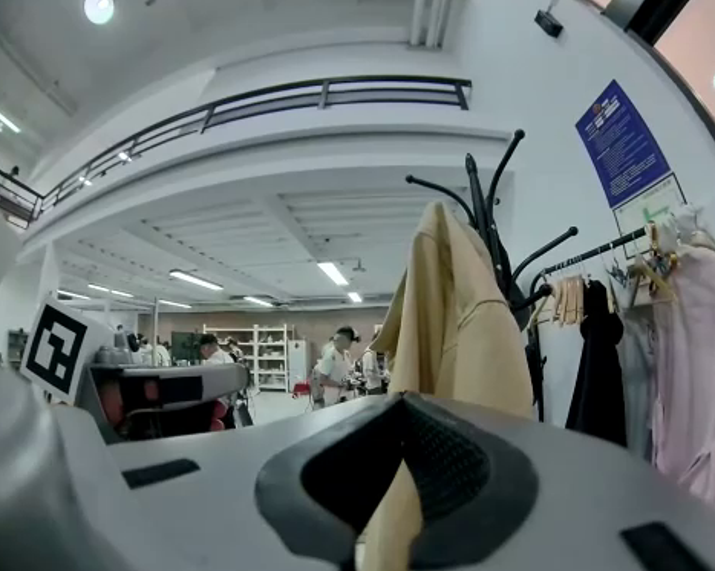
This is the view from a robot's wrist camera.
the spot at pixel (346,236) vs the rack at (484,213) nearer camera ... rack at (484,213)
the spot at pixel (547,407) vs the spot at pixel (355,213) nearer camera ... spot at pixel (547,407)
the spot at pixel (305,184) range from camera (m) ... 1.56
camera depth of the spot at pixel (238,308) (m) ... 6.08
